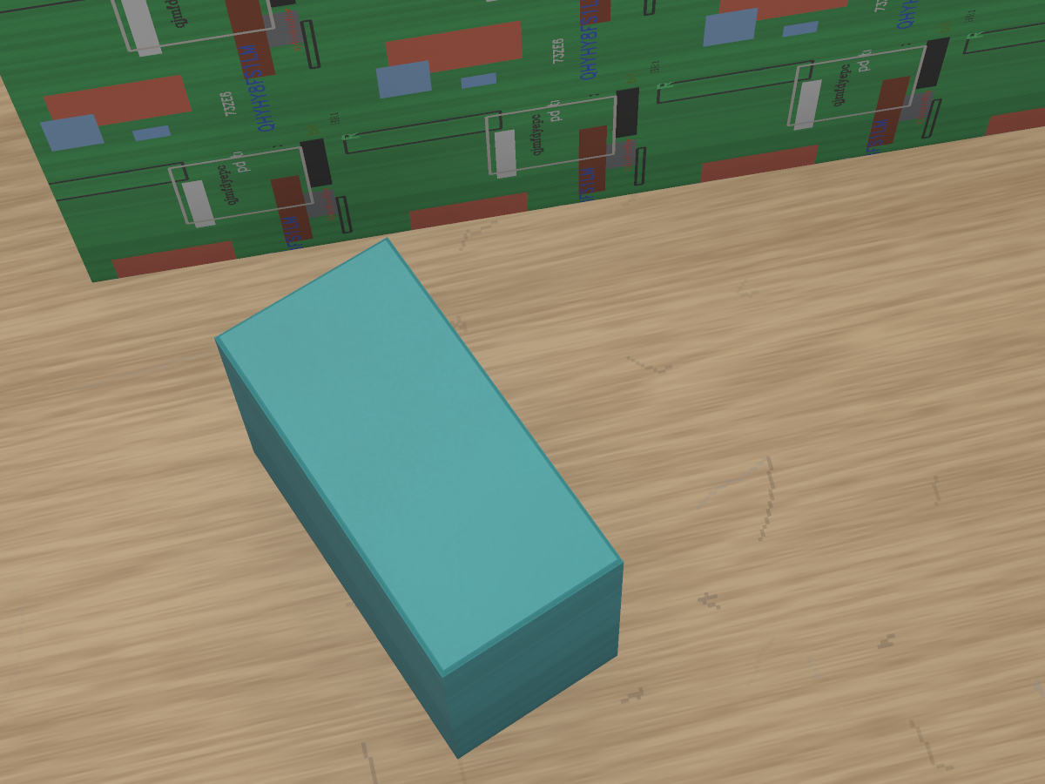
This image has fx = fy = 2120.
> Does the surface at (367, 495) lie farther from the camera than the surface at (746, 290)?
no
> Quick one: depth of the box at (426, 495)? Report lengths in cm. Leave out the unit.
36.0
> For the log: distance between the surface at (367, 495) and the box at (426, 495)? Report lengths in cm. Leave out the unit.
1.0
